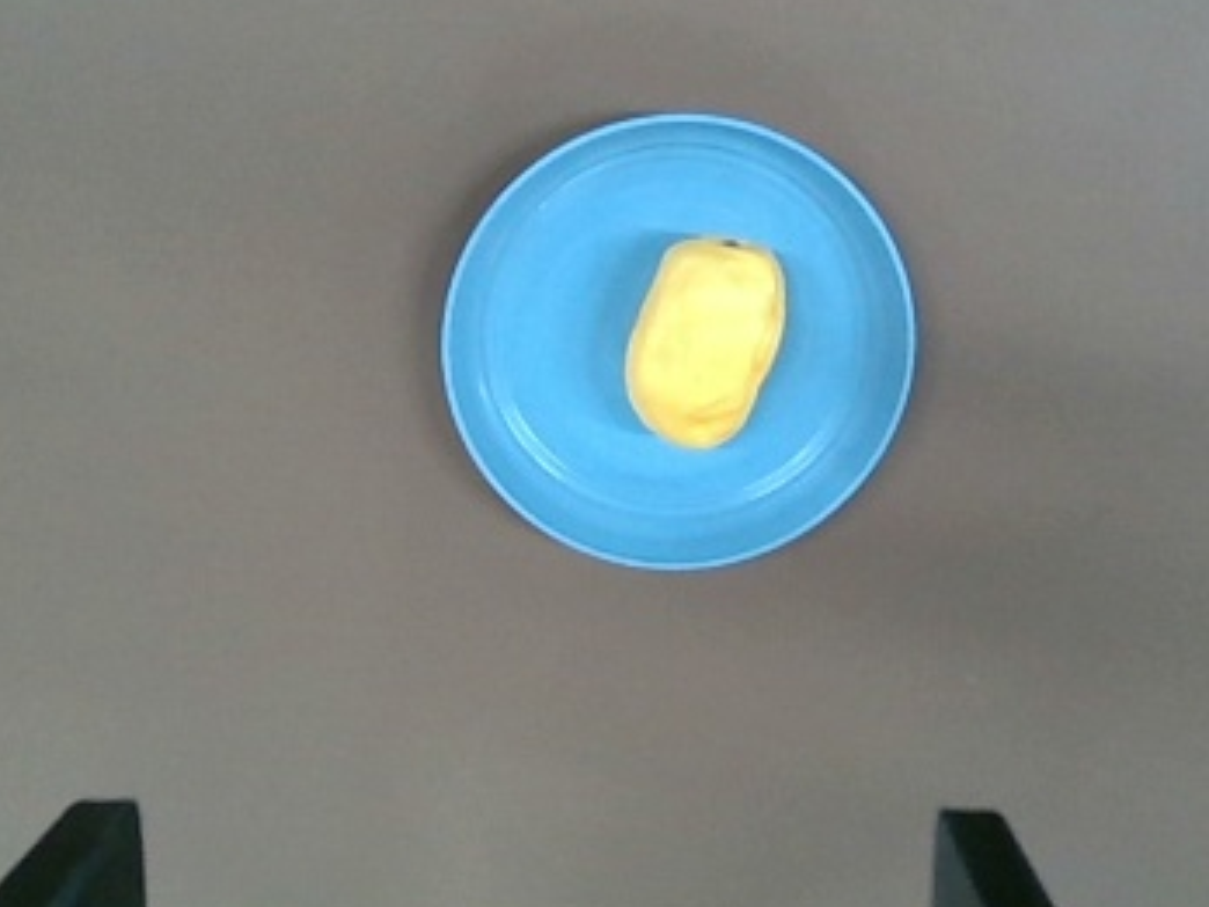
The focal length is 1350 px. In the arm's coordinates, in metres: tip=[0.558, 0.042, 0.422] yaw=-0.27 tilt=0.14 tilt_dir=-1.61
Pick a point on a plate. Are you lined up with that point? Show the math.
Plate: at (557, 265)
Going straight down, the gripper lands at: (573, 249)
Gap right in the picture ≈ -0.007 m
Gap up in the picture ≈ -0.007 m
Picture right, in the arm's axes = (cos(yaw), sin(yaw)) = (cos(-0.27), sin(-0.27)) = (0.964, -0.267)
Picture up, in the arm's axes = (-sin(yaw), cos(yaw)) = (0.267, 0.964)
Move = gap right × picture right + gap up × picture up = -0.007 × (0.964, -0.267) + (-0.007) × (0.267, 0.964) = (-0.009, -0.005) m
Target = tip + move = (0.558, 0.042) + (-0.009, -0.005) = (0.549, 0.037) m
Length of the move = √((-0.009)² + (-0.005)²) = 0.010 m
Lined up (within 0.02 m)? 0.010 < 0.02, so yes
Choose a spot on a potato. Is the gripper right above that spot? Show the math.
Potato: at (713, 317)
Going straight down, the gripper lands at: (573, 249)
Gap right in the picture ≈ 0.055 m
Gap up in the picture ≈ -0.022 m
Picture right, in the arm's axes = (cos(yaw), sin(yaw)) = (cos(-0.27), sin(-0.27)) = (0.964, -0.267)
Picture up, in the arm's axes = (-sin(yaw), cos(yaw)) = (0.267, 0.964)
Move = gap right × picture right + gap up × picture up = 0.055 × (0.964, -0.267) + (-0.022) × (0.267, 0.964) = (0.047, -0.036) m
Target = tip + move = (0.558, 0.042) + (0.047, -0.036) = (0.605, 0.006) m
Length of the move = √(0.047² + (-0.036)²) = 0.059 m
Lined up (within 0.02 m)? 0.059 ≥ 0.02, so no
